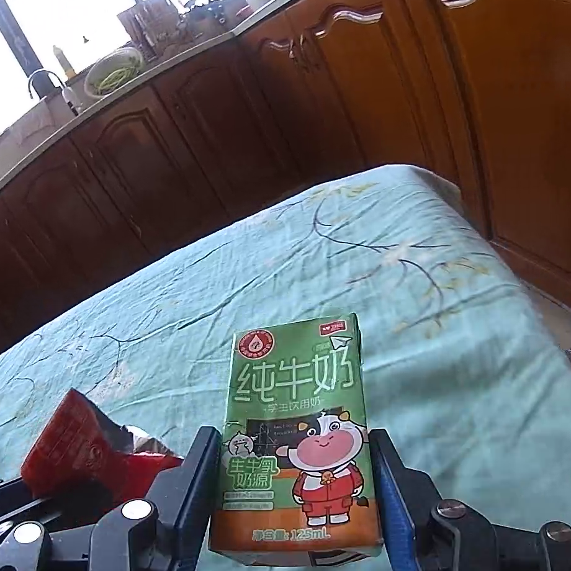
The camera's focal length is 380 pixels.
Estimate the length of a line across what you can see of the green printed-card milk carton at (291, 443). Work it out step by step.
Actual size ≈ 4.3 cm
Endpoints: (220, 451), (367, 436)
Size in pixels = sqrt((367 - 220)^2 + (451 - 436)^2) = 148 px
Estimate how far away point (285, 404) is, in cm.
11.6
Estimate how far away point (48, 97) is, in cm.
127.1
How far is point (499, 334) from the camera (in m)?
0.166
